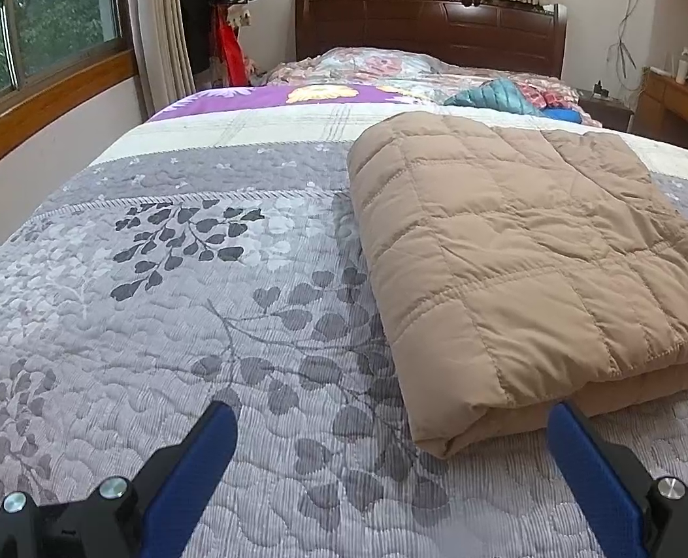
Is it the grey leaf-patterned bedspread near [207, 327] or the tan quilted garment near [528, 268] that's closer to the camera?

the tan quilted garment

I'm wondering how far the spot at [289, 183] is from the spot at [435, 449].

approx. 0.353 m

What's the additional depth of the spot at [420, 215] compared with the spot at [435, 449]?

approx. 0.055 m

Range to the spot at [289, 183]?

approx. 0.458 m

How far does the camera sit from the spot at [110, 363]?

approx. 0.270 m

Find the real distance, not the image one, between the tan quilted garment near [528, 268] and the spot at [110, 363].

approx. 0.299 m

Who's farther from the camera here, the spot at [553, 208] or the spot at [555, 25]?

the spot at [555, 25]

